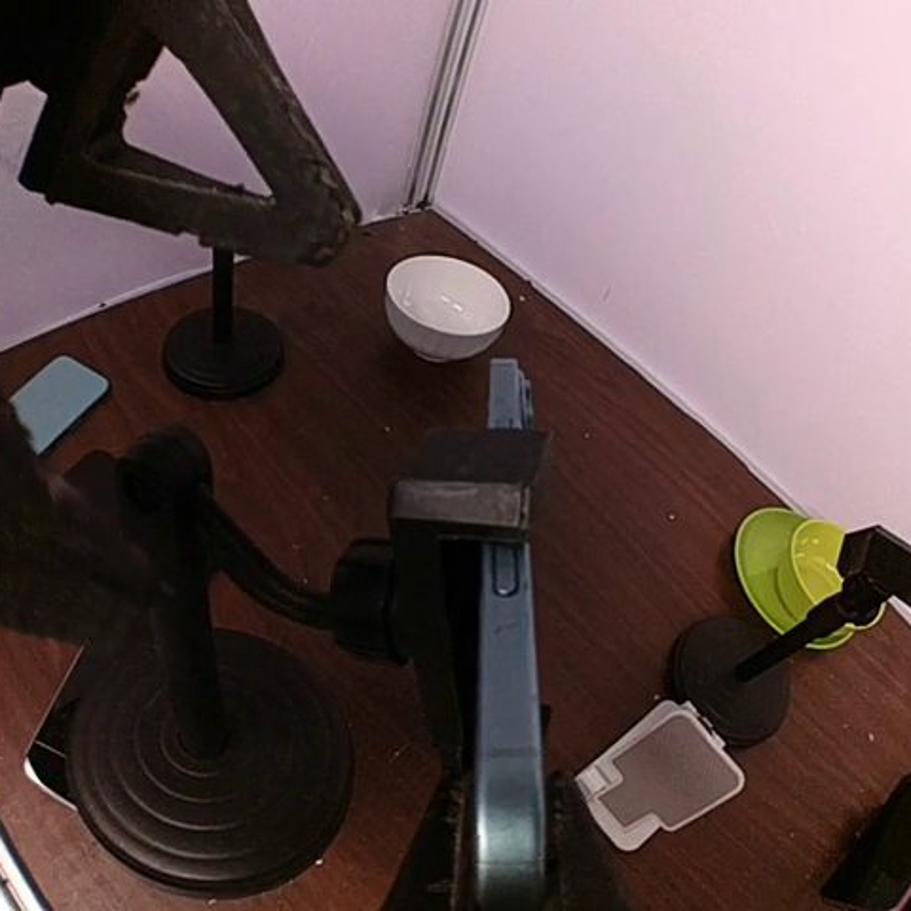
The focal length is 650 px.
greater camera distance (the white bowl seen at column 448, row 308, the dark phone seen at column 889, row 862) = the white bowl
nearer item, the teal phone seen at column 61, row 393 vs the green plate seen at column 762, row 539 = the teal phone
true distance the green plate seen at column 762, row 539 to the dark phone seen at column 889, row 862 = 318mm
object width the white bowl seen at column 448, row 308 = 116mm
